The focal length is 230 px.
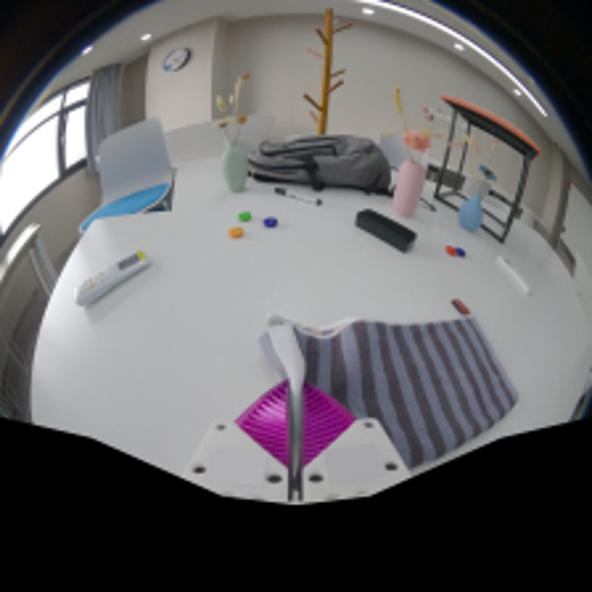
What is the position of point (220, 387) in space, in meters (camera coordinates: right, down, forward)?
(-0.078, 0.095, 0.217)

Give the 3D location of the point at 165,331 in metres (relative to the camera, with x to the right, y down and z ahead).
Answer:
(-0.167, 0.047, 0.259)

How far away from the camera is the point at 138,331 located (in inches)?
9.99

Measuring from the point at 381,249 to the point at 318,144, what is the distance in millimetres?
427

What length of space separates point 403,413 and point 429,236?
18.01 inches

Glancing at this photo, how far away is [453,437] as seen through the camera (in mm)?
155

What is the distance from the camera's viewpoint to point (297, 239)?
1.391 feet

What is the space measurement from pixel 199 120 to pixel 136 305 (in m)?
2.56

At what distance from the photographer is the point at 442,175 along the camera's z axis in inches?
26.83

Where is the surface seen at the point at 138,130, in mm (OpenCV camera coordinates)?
(-777, -810, 687)

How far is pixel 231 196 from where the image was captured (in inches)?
22.81

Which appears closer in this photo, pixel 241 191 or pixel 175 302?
pixel 175 302

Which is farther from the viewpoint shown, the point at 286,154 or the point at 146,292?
the point at 286,154

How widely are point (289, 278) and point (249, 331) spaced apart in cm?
10.8

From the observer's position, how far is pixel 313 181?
602 mm

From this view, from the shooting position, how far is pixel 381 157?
59.0 centimetres

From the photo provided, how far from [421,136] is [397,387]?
51.8cm

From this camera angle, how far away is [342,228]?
0.47 meters

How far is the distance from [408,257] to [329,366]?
0.29m

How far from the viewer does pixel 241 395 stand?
21.3 cm

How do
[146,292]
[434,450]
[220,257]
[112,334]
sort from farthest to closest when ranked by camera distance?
[220,257]
[146,292]
[112,334]
[434,450]

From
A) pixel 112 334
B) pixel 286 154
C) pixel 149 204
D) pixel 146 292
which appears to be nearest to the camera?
pixel 112 334

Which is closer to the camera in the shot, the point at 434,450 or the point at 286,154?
the point at 434,450
